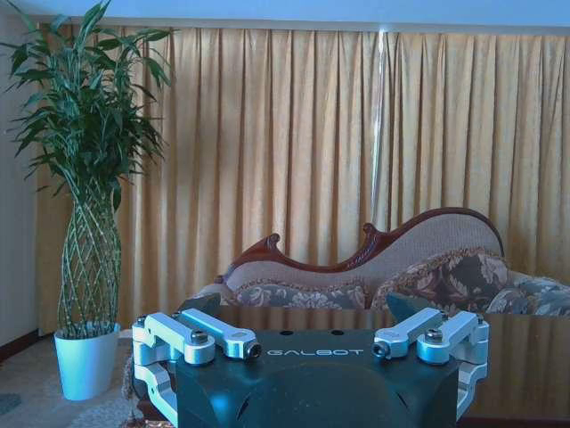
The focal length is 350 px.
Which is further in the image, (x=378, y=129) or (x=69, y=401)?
(x=378, y=129)

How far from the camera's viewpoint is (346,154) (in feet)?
8.523

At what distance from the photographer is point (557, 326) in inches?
32.26

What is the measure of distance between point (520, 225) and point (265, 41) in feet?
7.750

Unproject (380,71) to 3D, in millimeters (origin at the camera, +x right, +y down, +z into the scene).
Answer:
(697, -1086, 2581)

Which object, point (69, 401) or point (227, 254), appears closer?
point (69, 401)

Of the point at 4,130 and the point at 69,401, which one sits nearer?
the point at 69,401

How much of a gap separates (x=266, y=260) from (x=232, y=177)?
836 millimetres

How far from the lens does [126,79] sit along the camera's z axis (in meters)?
2.078

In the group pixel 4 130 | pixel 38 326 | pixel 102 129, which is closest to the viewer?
pixel 102 129

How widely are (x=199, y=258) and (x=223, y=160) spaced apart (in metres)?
0.760

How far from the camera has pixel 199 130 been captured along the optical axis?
261.1 cm

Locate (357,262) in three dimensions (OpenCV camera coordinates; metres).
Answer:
(0.426, 0.263, 2.100)

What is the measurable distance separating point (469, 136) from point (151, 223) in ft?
8.162

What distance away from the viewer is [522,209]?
104.04 inches

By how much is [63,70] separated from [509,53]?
2990 mm

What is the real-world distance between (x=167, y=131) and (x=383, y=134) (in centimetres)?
160.2

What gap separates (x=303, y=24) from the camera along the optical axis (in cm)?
248.1

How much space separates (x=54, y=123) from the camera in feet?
5.889

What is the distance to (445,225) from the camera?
2052 millimetres

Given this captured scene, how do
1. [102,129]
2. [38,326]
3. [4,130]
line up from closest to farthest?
[102,129]
[4,130]
[38,326]

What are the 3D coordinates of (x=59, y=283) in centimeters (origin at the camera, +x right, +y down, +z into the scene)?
(-172.0, 49.4, 263.2)

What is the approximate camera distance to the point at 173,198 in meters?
2.628
